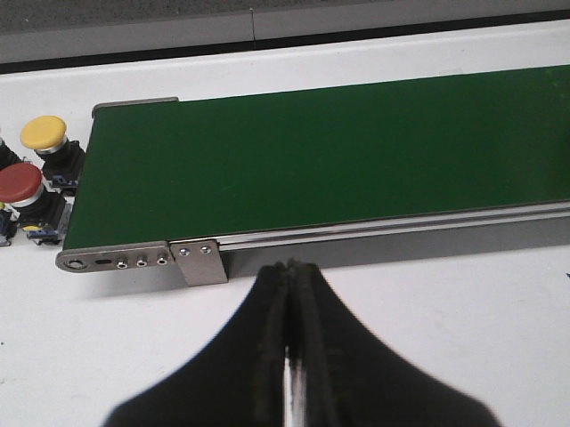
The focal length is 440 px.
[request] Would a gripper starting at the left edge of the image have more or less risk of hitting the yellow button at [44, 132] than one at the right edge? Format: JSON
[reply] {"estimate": "more"}
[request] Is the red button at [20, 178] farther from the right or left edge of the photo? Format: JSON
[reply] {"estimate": "right"}
